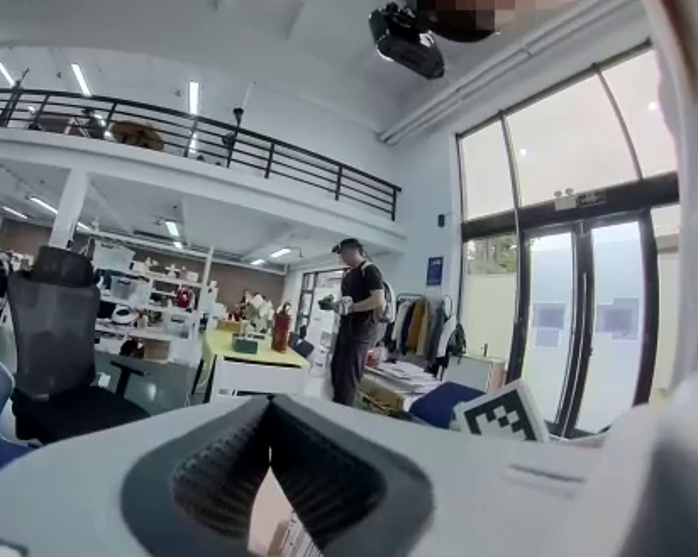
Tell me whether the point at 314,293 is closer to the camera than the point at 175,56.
nope
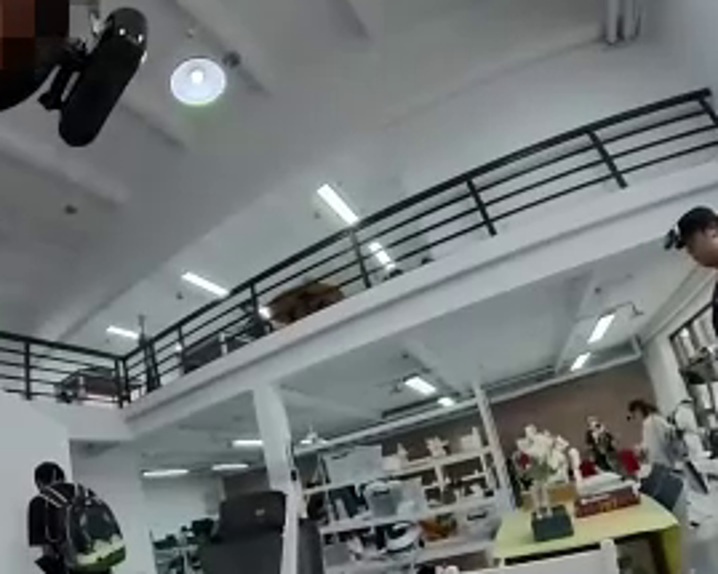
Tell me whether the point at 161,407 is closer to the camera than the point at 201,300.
yep
